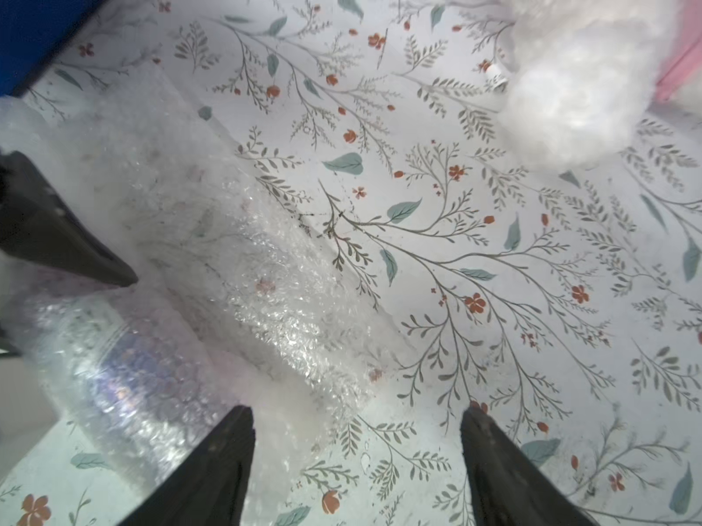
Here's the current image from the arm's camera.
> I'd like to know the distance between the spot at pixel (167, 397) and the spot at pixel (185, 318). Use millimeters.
~69 millimeters
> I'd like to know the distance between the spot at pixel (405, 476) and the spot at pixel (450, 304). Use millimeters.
~117 millimeters
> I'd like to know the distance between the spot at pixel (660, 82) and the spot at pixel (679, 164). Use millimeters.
~87 millimeters
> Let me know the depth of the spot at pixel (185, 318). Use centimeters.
It's about 21.7 centimeters away.
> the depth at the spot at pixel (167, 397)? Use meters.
0.159 meters.
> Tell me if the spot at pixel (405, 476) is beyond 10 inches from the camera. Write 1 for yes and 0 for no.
0
